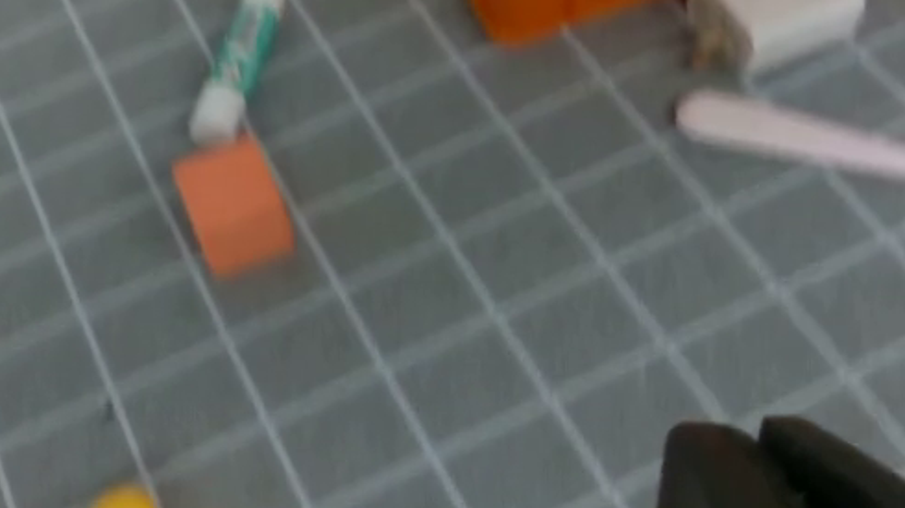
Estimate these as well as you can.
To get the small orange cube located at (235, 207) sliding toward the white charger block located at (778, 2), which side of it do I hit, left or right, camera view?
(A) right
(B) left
(B) left
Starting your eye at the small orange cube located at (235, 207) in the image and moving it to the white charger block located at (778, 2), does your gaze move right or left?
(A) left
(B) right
(B) right
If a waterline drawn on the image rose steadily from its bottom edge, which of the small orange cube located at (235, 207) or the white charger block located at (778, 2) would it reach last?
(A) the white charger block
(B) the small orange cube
(A) the white charger block
